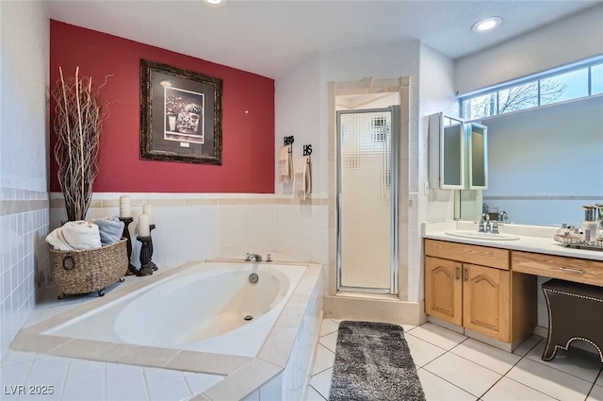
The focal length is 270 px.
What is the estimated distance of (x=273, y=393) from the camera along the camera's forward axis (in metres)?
0.88

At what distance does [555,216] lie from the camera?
7.07ft

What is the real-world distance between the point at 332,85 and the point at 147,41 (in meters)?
1.58

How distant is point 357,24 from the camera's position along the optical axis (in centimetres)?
200

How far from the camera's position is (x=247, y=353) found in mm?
1018

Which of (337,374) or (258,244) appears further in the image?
(258,244)

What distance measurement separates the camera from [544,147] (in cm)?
231

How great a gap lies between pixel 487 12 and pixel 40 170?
312 cm

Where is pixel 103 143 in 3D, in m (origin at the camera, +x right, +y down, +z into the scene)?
(-1.54, -0.44, 2.10)

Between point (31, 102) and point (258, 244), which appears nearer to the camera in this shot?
point (31, 102)

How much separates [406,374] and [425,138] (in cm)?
180

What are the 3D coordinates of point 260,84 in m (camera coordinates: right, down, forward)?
(-0.43, -1.23, 2.86)

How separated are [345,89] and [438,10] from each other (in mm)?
836

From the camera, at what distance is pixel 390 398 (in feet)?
4.75

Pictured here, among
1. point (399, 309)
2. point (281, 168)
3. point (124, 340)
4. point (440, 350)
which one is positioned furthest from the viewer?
point (281, 168)

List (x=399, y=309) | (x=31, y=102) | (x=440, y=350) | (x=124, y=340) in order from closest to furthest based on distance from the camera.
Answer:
(x=124, y=340) → (x=31, y=102) → (x=440, y=350) → (x=399, y=309)

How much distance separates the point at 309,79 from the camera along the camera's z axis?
2.53 meters

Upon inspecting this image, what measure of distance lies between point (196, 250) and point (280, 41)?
195 centimetres

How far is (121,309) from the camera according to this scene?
1459mm

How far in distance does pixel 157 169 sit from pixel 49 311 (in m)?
1.26

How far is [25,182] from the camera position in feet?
4.51

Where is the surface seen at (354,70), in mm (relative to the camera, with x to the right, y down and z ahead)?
(467, -1142, 2371)
